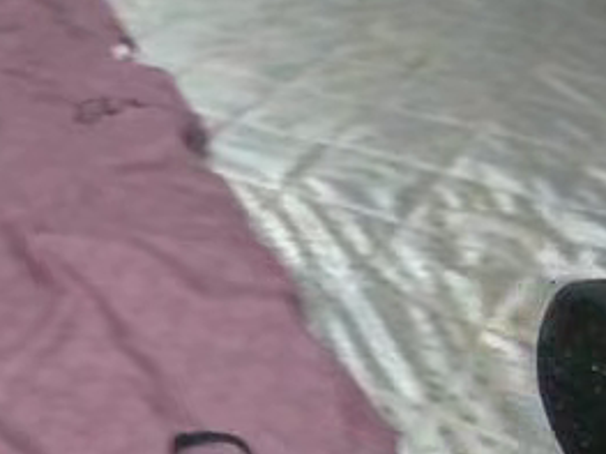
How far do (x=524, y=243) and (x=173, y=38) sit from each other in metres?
0.453

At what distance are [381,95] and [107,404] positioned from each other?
495 millimetres

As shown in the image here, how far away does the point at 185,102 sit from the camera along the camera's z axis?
2.549ft

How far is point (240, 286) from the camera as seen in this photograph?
547 mm

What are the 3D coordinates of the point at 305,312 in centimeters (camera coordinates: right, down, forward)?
(0.0, 4.9, 54.1)

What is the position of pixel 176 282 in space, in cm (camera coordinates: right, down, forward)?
(-7.5, 3.3, 54.3)

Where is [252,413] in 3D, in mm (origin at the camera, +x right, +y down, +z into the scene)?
(-26, 93, 465)

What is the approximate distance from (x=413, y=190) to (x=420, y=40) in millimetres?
324

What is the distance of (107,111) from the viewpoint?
734mm

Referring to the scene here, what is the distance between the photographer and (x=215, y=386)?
47.9 cm

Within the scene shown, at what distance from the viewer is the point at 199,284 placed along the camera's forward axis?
0.543 m

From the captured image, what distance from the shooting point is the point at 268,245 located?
61.8cm

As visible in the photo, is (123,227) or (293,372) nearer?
(293,372)

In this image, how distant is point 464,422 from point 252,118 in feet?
1.260

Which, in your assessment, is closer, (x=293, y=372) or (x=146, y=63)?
(x=293, y=372)

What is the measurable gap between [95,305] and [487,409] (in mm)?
226

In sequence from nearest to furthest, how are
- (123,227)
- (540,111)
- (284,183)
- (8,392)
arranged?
(8,392) → (123,227) → (284,183) → (540,111)

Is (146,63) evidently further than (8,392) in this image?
Yes

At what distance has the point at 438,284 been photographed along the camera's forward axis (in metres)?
0.627

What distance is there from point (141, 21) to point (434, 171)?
0.402 meters

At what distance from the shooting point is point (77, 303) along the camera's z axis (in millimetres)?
526

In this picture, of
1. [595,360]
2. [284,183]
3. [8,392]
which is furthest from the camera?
[284,183]

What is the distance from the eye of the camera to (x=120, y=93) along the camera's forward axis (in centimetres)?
76.1
